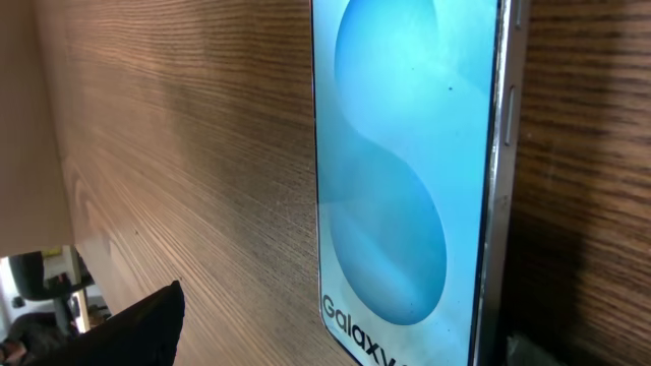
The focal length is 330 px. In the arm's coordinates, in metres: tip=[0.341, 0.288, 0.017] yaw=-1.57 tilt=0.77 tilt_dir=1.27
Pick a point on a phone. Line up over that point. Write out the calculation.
Phone: at (419, 59)
Where the gripper would land: (364, 277)
Error right in the image ≈ 0.017 m
Error up in the image ≈ 0.067 m
Image right, in the arm's axes = (cos(yaw), sin(yaw)) = (cos(-1.57), sin(-1.57)) = (0.001, -1.000)
Image up, in the arm's axes = (-sin(yaw), cos(yaw)) = (1.000, 0.001)
Move = error right × image right + error up × image up = 0.017 × (0.001, -1.000) + 0.067 × (1.000, 0.001) = (0.067, -0.017) m
Goal = tip + move = (0.341, 0.288) + (0.067, -0.017) = (0.408, 0.271) m
Distance to move = √(0.067² + (-0.017)²) = 0.069 m
Lined up to begin with (within 0.02 m)? 0.069 ≥ 0.02, so no
